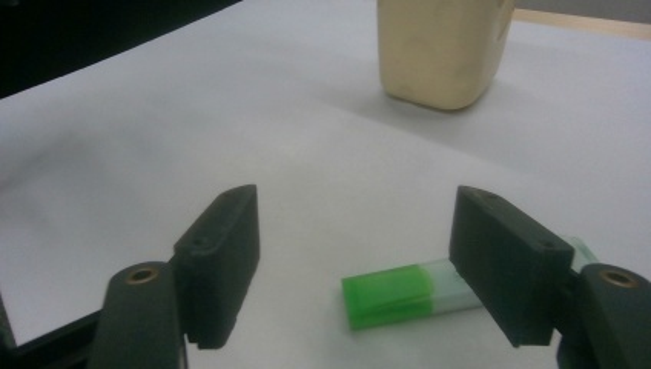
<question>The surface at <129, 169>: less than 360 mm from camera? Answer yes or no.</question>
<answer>Yes.</answer>
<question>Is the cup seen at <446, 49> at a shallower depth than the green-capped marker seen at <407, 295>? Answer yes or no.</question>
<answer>No.</answer>
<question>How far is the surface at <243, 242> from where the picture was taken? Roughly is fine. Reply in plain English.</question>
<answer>The surface at <243, 242> has a depth from the camera of 9 cm.</answer>
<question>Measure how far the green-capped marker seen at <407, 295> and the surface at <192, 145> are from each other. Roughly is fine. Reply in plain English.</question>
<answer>Taking depth into account, the green-capped marker seen at <407, 295> and the surface at <192, 145> are 22 cm apart.</answer>
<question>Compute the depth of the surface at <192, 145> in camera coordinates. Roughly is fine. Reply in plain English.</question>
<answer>Looking through the camera, the surface at <192, 145> is about 28 cm away.</answer>
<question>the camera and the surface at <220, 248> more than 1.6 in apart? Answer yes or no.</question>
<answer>Yes.</answer>
